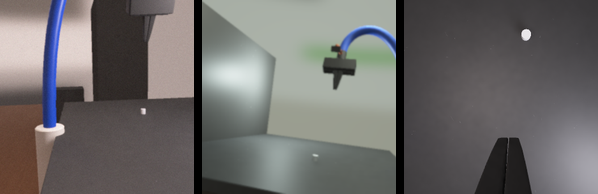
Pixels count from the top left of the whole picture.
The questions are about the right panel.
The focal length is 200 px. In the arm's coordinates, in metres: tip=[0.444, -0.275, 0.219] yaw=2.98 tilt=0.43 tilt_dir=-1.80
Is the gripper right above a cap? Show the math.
Cap: at (526, 34)
Where the gripper would land: (512, 96)
Offset right in the picture ≈ 0.029 m
Offset up in the picture ≈ 0.128 m
Picture right, in the arm's axes = (cos(yaw), sin(yaw)) = (cos(2.98), sin(2.98)) = (-0.987, 0.161)
Picture up, in the arm's axes = (-sin(yaw), cos(yaw)) = (-0.161, -0.987)
Move = offset right * picture right + offset up * picture up = 0.029 * (-0.987, 0.161) + 0.128 * (-0.161, -0.987) = (-0.049, -0.122) m
Target = tip + move = (0.444, -0.275) + (-0.049, -0.122) = (0.395, -0.397) m
Length of the move = sqrt((-0.049)^2 + (-0.122)^2) = 0.131 m
Lined up (within 0.02 m)? 0.131 >= 0.02, so no
